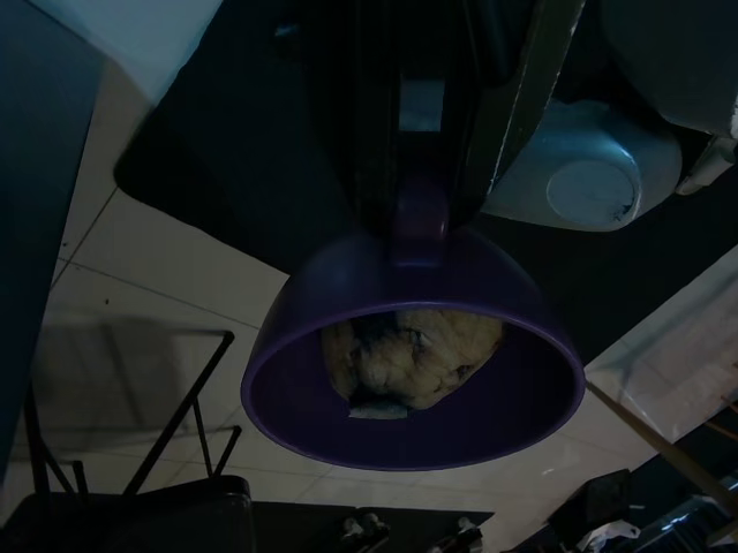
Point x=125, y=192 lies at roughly 77cm from the camera.
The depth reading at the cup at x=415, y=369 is 13cm.
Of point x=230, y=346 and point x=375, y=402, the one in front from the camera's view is point x=375, y=402.
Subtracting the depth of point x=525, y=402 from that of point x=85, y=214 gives 63cm.
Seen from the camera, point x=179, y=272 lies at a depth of 90cm.
